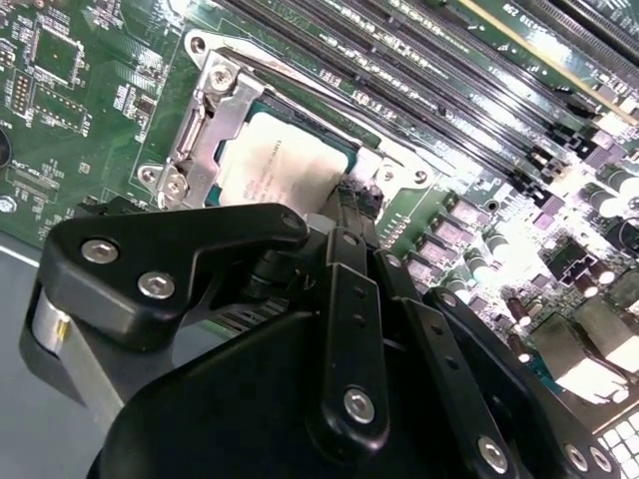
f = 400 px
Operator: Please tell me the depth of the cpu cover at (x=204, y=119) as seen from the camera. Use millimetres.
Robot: 144mm
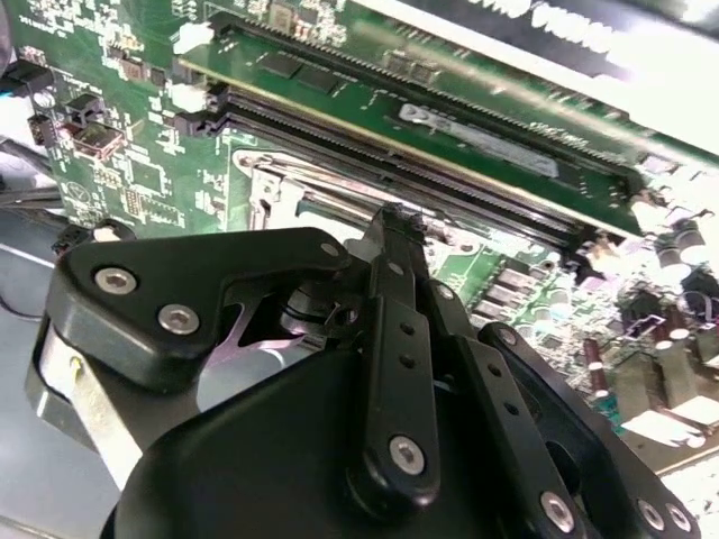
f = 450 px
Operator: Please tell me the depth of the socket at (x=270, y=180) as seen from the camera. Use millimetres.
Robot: 173mm
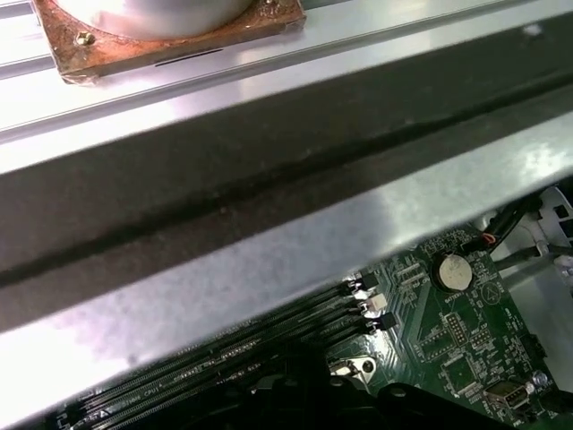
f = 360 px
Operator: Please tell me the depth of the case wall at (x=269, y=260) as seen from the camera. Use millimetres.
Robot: 31mm
